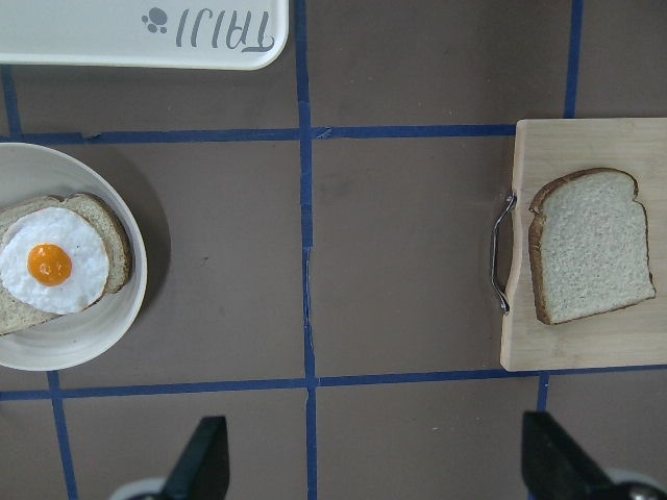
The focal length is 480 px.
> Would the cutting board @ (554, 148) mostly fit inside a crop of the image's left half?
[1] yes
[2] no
2
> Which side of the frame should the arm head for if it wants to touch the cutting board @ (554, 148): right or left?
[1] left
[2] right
2
